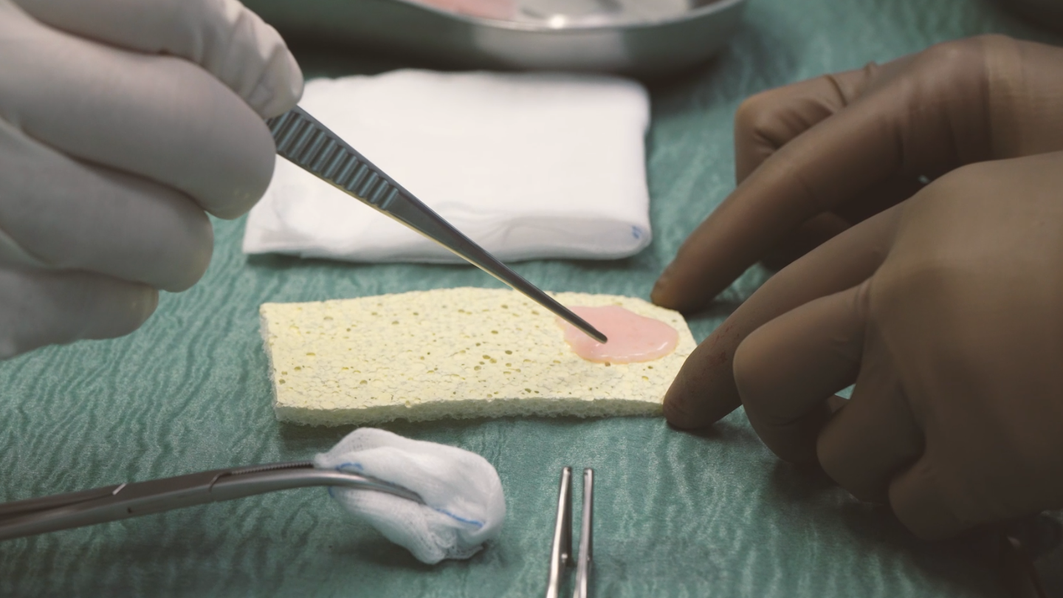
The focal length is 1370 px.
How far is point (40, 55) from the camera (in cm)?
25.7
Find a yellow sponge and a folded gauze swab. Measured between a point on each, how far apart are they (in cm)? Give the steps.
Yellow sponge: at (451, 359), depth ≈ 33.9 cm
Folded gauze swab: at (473, 166), depth ≈ 41.8 cm
Gap in the image plane ≈ 5.5 cm
Depth gap = 41.8 − 33.9 = 7.9 cm
Distance = √(gap in the image plane² + depth gap²) = √(5.5² + 7.9²) = 9.6 cm
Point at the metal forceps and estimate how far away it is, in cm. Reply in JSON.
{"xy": [393, 199], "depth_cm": 29.8}
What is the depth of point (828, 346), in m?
0.28
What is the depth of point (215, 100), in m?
0.27
